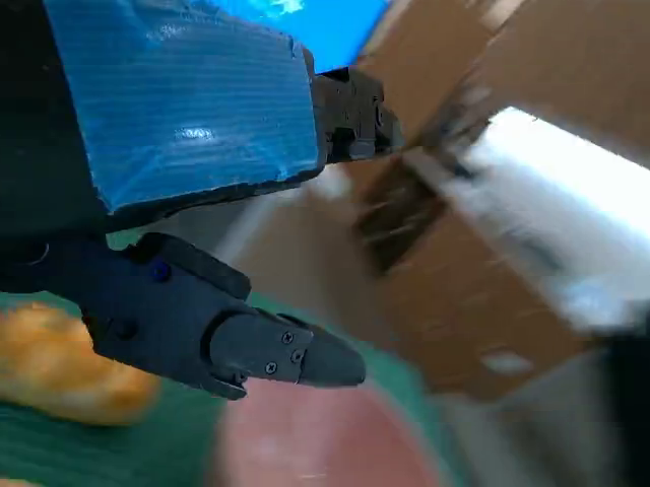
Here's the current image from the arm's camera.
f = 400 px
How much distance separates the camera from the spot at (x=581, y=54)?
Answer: about 2.43 meters
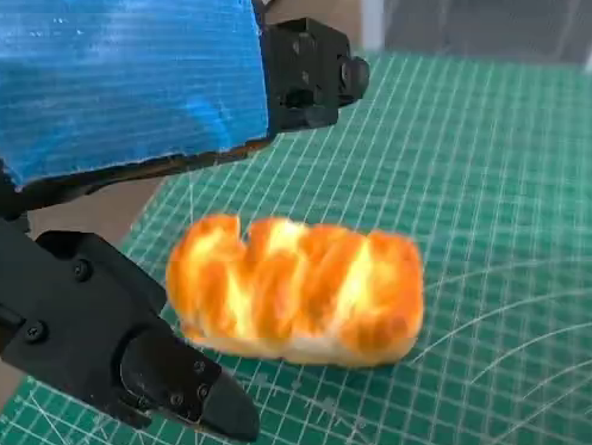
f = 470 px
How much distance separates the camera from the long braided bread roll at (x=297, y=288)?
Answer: about 0.19 meters
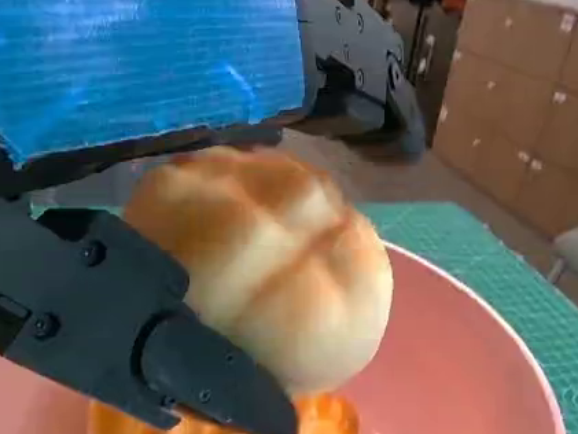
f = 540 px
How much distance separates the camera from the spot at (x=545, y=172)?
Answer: about 2.06 meters
